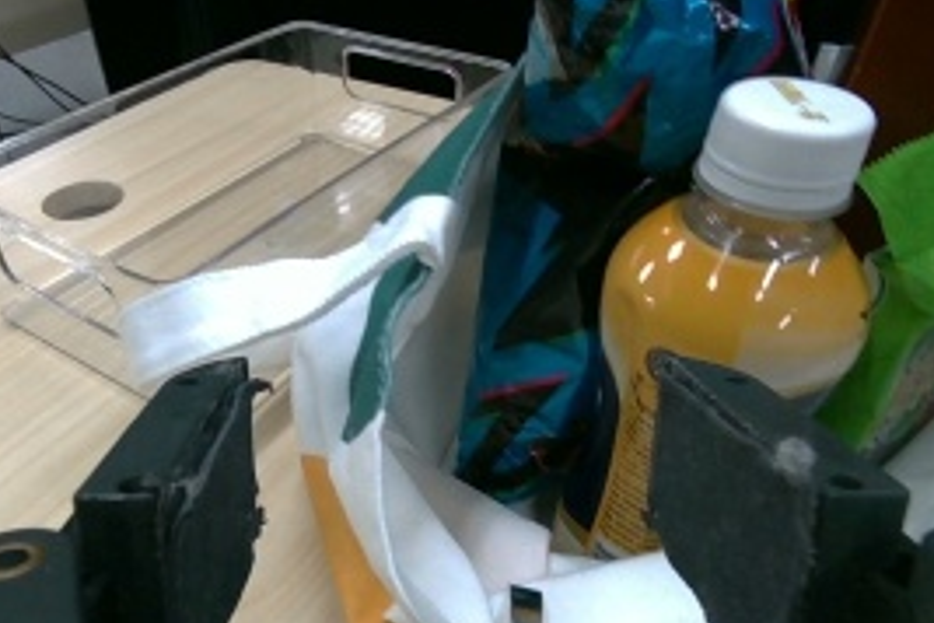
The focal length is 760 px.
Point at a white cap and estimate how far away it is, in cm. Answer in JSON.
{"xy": [788, 138], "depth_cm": 14.6}
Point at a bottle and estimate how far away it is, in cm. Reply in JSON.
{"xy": [732, 288], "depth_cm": 16.4}
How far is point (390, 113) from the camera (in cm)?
57.2
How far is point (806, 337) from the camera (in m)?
0.16
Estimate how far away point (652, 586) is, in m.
0.19
